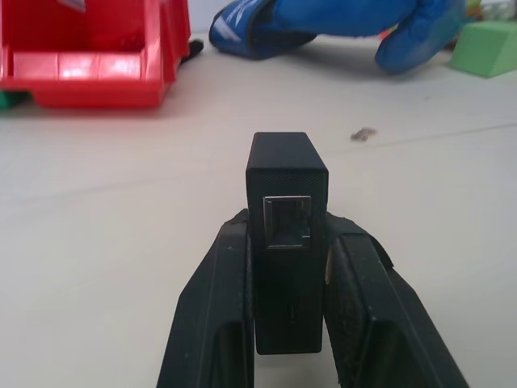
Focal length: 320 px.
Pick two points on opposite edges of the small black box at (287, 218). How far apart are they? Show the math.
True size ~ 6.7 cm
Edges: (287, 132), (287, 352)
Apparent size = 352 - 132 = 220 px
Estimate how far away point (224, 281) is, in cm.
6.4
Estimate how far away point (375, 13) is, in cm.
29.4
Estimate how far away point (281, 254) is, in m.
0.081
